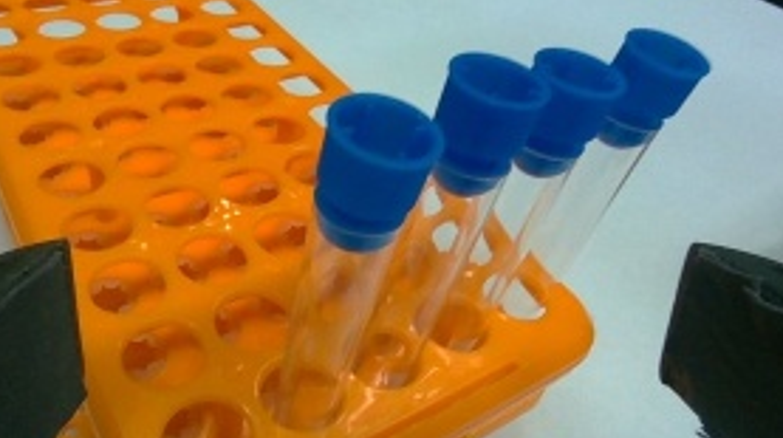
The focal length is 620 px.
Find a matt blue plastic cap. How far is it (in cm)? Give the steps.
Position in the image: (586, 80)
Endpoints: (572, 156), (582, 55)
Apparent size = √((582 - 572)² + (156 - 55)²) = 101 px
Actual size ≈ 1.8 cm
Distance from the camera = focal length × actual size / apparent size = 620 × 1.8 / 101 = 11.0 cm
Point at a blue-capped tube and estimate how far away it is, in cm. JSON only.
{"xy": [394, 128], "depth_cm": 8.7}
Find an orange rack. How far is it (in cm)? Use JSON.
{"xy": [145, 94], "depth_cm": 21.0}
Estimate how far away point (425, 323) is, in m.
0.131
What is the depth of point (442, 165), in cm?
10.1
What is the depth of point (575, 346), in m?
0.157
